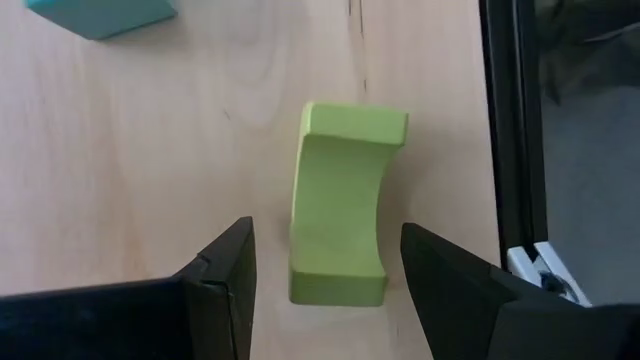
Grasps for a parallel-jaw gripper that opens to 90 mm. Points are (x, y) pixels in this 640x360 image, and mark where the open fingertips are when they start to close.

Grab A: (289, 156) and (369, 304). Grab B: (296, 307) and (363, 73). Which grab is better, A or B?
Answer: B

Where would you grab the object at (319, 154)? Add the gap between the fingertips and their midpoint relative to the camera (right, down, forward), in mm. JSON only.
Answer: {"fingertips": [[257, 192], [401, 202]], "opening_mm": 50, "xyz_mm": [3, 5, 111]}

